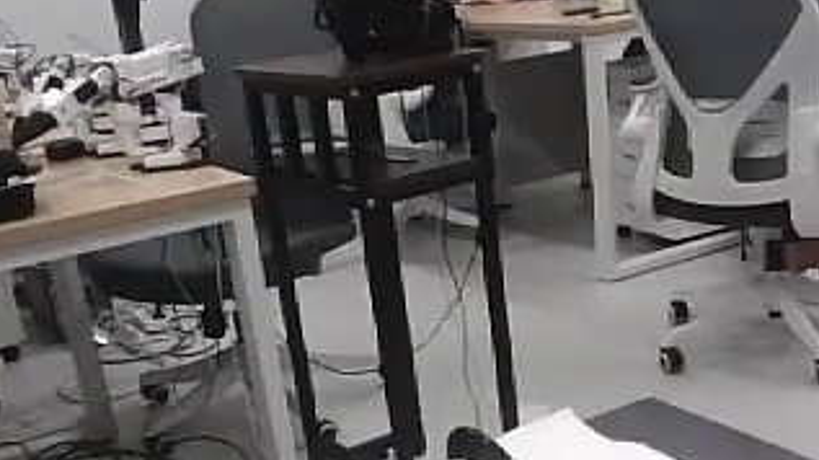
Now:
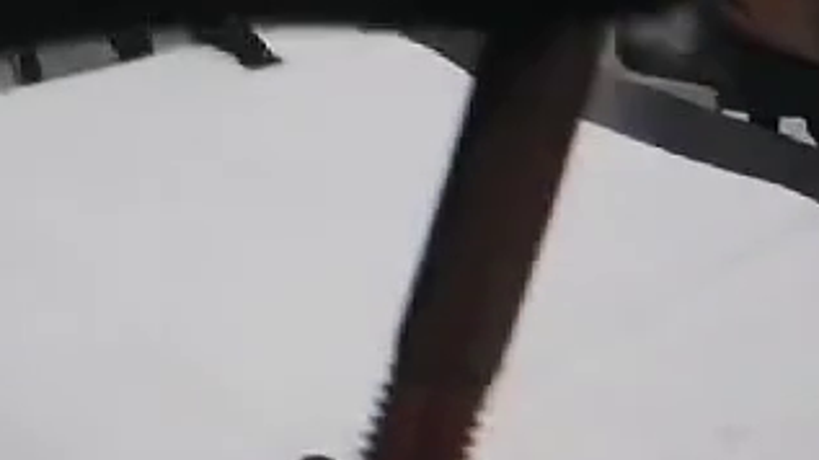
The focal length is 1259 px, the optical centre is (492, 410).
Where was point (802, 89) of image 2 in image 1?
out of view
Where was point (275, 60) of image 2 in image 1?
out of view
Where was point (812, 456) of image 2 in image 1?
out of view
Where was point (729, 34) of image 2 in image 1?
out of view
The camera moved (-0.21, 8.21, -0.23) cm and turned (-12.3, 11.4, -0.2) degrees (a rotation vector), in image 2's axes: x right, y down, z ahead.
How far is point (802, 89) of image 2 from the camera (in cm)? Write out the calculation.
In image 1: out of view, so can't triangulate
Depth ≈ 167.1 cm
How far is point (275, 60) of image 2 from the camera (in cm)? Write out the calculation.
In image 1: out of view, so can't triangulate
Depth ≈ 77.6 cm
